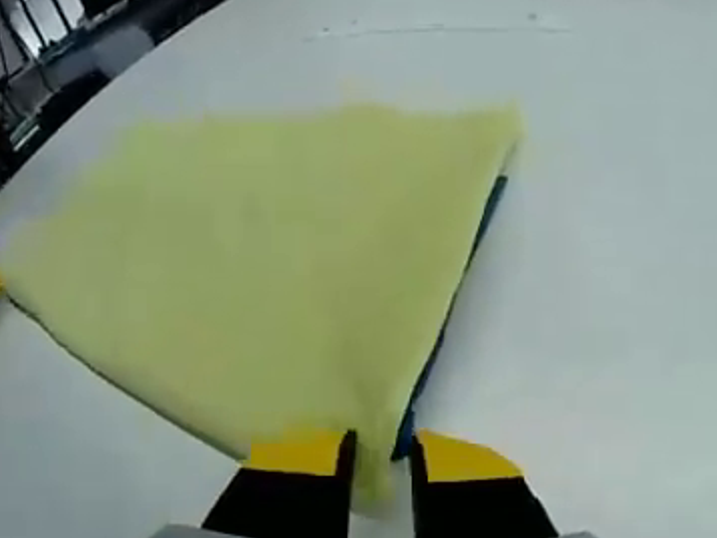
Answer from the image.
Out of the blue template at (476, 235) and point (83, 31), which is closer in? The blue template at (476, 235)
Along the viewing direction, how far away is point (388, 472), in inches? 5.3 in
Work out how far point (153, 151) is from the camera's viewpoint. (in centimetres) 33.9 cm
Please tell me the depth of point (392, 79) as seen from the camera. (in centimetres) 31.0 cm
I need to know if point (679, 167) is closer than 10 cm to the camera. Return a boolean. False
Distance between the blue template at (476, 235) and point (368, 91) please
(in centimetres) 17.6 cm
